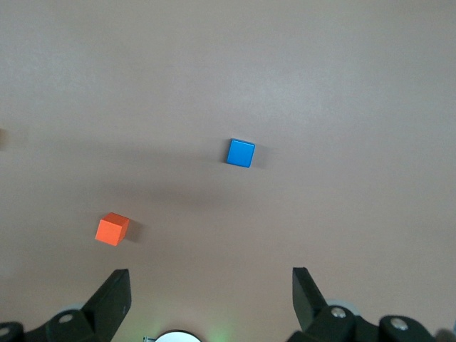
- Where is the blue block seen at 241,149 vertically relative to where my hand is pointing, in the wrist camera image? In metres, please. Number only. Use signs: + is down.
= -0.058
- If the hand keeps moving straight where it points, how far until the fingertips are level with the blue block seen at 241,149? In metres, please. Number only.
= 0.415
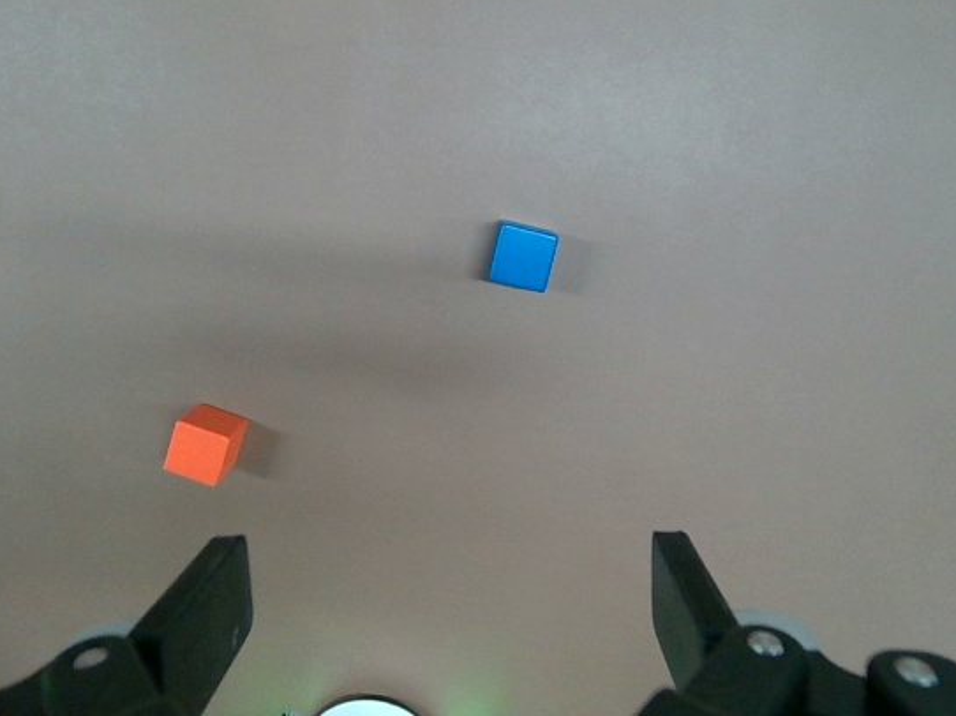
- Where is the blue block seen at 524,249 vertically relative to where my hand is pointing, in the wrist camera image? In metres, please. Number only. Count down as positive.
= -0.050
- If the hand keeps moving straight where it points, how far until the fingertips are level with the blue block seen at 524,249? In metres, please. Number only.
= 0.417
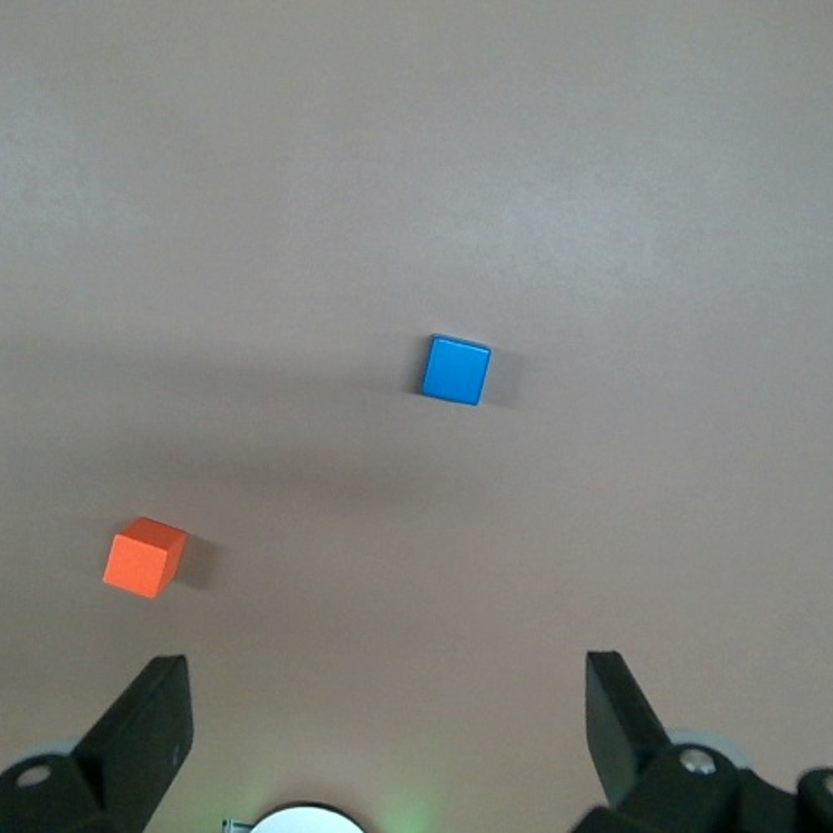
- Where is the blue block seen at 457,368 vertically relative to where my hand is pointing, in the wrist camera image? In metres, please. Number only. Use signs: + is down.
= -0.055
- If the hand keeps moving straight where it points, how far until the fingertips are level with the blue block seen at 457,368? In metres, please. Number only.
= 0.414
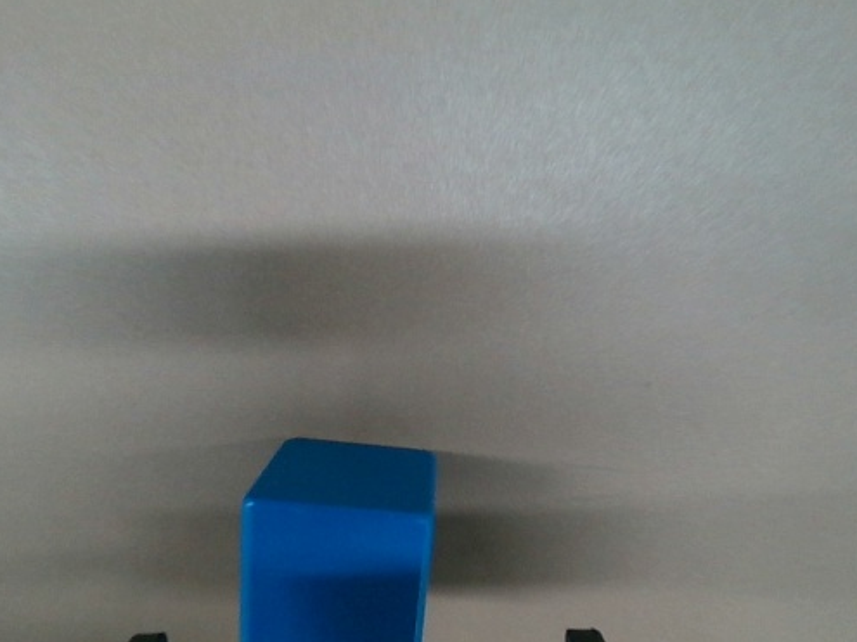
- Where is the blue block seen at 336,514 vertically relative to where my hand is pointing, in the wrist camera image? In metres, please. Number only. Count down as positive.
= -0.027
- If the hand keeps moving straight where it points, how far until the fingertips are level with the blue block seen at 336,514? In metres, please. Number only.
= 0.018
